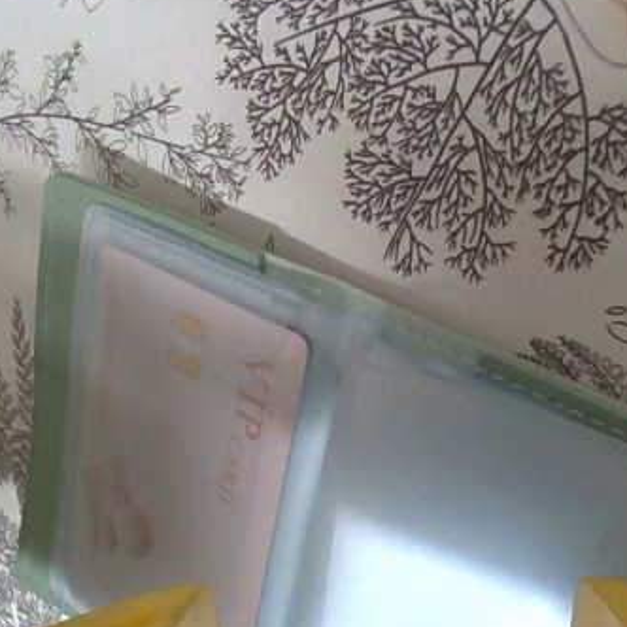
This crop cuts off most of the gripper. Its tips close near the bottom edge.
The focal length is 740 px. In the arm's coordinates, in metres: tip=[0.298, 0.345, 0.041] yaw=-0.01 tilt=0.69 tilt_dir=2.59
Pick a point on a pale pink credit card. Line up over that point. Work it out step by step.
Pale pink credit card: pixel (189, 376)
Where the gripper would land: (480, 554)
Offset right in the image ~ -0.056 m
Offset up in the image ~ 0.023 m
Image right, in the arm's axes = (cos(yaw), sin(yaw)) = (cos(-0.01), sin(-0.01)) = (1.000, -0.010)
Image up, in the arm's axes = (-sin(yaw), cos(yaw)) = (0.010, 1.000)
Move = offset right * image right + offset up * image up = -0.056 * (1.000, -0.010) + 0.023 * (0.010, 1.000) = (-0.056, 0.024) m
New position = tip + move = (0.298, 0.345) + (-0.056, 0.024) = (0.242, 0.369) m
Length of the move = sqrt((-0.056)**2 + 0.024**2) = 0.061 m
Lined up before moving (within 0.02 m)? 0.061 >= 0.02, so no
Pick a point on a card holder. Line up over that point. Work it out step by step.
Card holder: pixel (395, 542)
Where the gripper would land: (480, 554)
Offset right in the image ~ -0.014 m
Offset up in the image ~ -0.001 m
Image right, in the arm's axes = (cos(yaw), sin(yaw)) = (cos(-0.01), sin(-0.01)) = (1.000, -0.010)
Image up, in the arm's axes = (-sin(yaw), cos(yaw)) = (0.010, 1.000)
Move = offset right * image right + offset up * image up = -0.014 * (1.000, -0.010) + (-0.001) * (0.010, 1.000) = (-0.014, -0.001) m
New position = tip + move = (0.298, 0.345) + (-0.014, -0.001) = (0.284, 0.344) m
Length of the move = sqrt((-0.014)**2 + (-0.001)**2) = 0.014 m
Lined up before moving (within 0.02 m)? 0.014 < 0.02, so yes
